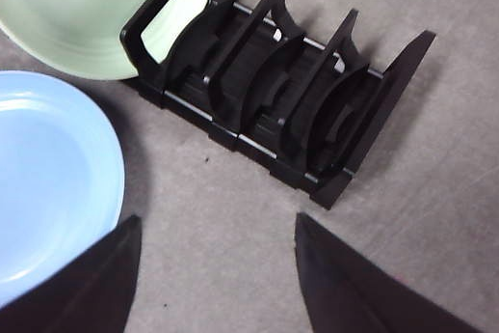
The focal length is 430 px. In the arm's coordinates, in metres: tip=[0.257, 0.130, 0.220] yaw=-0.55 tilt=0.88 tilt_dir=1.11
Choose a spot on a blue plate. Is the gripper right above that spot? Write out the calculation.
Blue plate: at (13, 169)
Spot straight below the gripper: (241, 308)
Offset right in the picture ≈ -0.173 m
Offset up in the picture ≈ 0.096 m
Picture right, in the arm's axes = (cos(yaw), sin(yaw)) = (cos(-0.55), sin(-0.55)) = (0.853, -0.523)
Picture up, in the arm's axes = (-sin(yaw), cos(yaw)) = (0.523, 0.853)
Move = offset right × picture right + offset up × picture up = -0.173 × (0.853, -0.523) + 0.096 × (0.523, 0.853) = (-0.097, 0.172) m
Goal = tip + move = (0.257, 0.130) + (-0.097, 0.172) = (0.160, 0.302) m
Length of the move = √((-0.097)² + 0.172²) = 0.197 m
Lined up (within 0.02 m)? 0.197 ≥ 0.02, so no
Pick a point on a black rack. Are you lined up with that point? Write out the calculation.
Black rack: at (248, 106)
Spot straight below the gripper: (241, 308)
Offset right in the picture ≈ 0.009 m
Offset up in the picture ≈ 0.136 m
Picture right, in the arm's axes = (cos(yaw), sin(yaw)) = (cos(-0.55), sin(-0.55)) = (0.853, -0.523)
Picture up, in the arm's axes = (-sin(yaw), cos(yaw)) = (0.523, 0.853)
Move = offset right × picture right + offset up × picture up = 0.009 × (0.853, -0.523) + 0.136 × (0.523, 0.853) = (0.079, 0.111) m
Goal = tip + move = (0.257, 0.130) + (0.079, 0.111) = (0.336, 0.241) m
Length of the move = √(0.079² + 0.111²) = 0.136 m
Lined up (within 0.02 m)? 0.136 ≥ 0.02, so no
